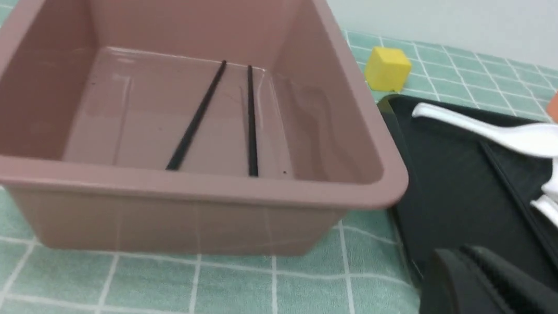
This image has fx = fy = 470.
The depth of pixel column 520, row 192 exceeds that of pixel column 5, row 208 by 12.8 centimeters.
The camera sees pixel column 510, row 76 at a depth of 61.2 centimeters.
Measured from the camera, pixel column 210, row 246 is 27.3 centimeters away.
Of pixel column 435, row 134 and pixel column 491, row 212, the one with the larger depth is pixel column 435, row 134.
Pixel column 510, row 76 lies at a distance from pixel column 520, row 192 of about 26.3 centimeters.
